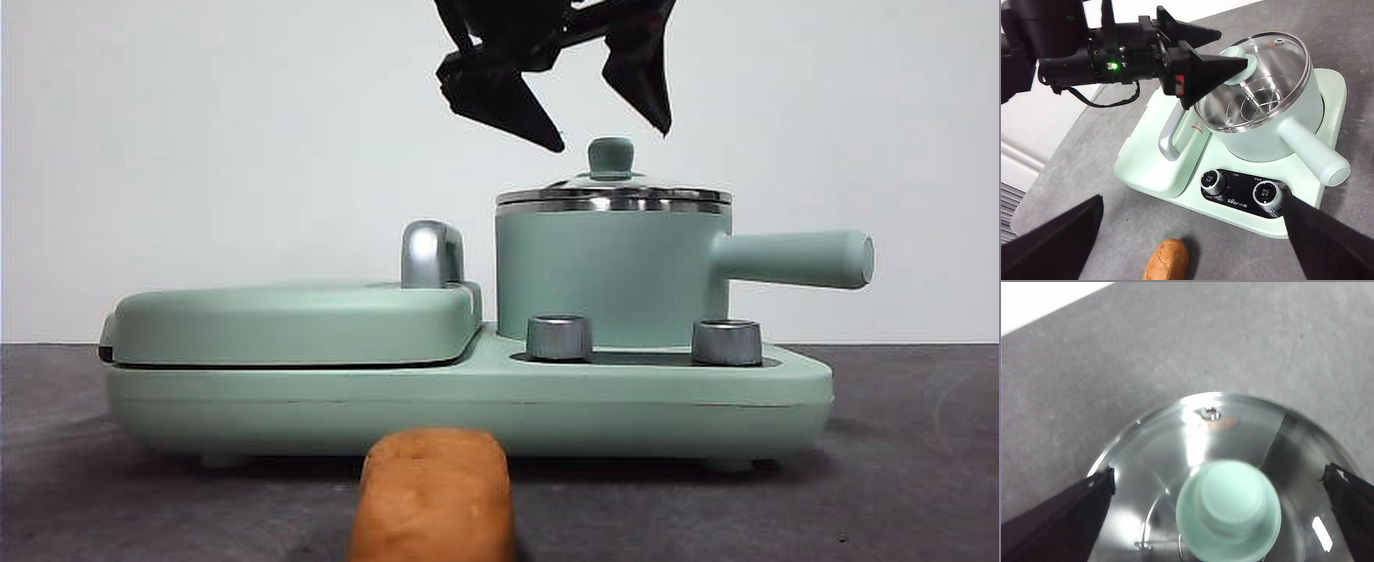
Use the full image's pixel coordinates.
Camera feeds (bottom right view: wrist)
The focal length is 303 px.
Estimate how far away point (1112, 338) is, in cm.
42.3
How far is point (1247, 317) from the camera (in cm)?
45.7
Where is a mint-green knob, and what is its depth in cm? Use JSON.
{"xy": [1229, 510], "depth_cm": 12.5}
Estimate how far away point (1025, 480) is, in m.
0.310
